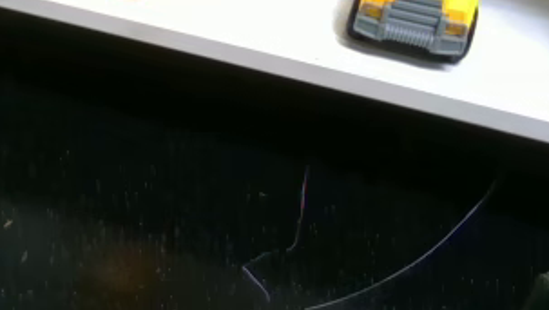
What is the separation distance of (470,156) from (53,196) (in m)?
0.275

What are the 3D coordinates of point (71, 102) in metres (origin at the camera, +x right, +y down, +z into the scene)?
(-0.143, -0.037, 0.398)

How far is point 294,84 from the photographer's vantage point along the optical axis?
18.14 inches

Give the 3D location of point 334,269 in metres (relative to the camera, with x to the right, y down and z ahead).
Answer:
(0.030, 0.059, 0.314)

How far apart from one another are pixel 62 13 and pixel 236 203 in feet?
0.484

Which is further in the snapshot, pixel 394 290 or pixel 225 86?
pixel 225 86

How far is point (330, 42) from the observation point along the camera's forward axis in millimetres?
322

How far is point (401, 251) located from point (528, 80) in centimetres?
11.2

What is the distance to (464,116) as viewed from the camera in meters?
0.301

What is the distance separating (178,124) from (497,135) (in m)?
0.231

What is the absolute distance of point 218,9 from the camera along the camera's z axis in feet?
1.108

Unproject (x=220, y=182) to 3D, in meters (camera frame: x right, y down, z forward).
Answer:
(-0.034, 0.016, 0.355)

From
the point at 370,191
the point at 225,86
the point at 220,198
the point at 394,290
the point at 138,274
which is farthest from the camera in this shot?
the point at 225,86

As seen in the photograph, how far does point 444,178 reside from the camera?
392 millimetres

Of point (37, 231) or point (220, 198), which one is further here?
point (220, 198)

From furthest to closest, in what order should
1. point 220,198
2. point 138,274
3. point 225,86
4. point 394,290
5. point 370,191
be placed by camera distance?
point 225,86 → point 370,191 → point 220,198 → point 394,290 → point 138,274

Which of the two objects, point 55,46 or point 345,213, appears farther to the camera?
point 55,46

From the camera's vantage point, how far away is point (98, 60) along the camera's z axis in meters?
0.450

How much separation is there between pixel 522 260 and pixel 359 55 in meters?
0.146

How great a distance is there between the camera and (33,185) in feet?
1.068

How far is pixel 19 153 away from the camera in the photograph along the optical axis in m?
0.346

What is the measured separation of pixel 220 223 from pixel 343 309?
0.262 ft

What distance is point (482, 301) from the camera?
12.29 inches
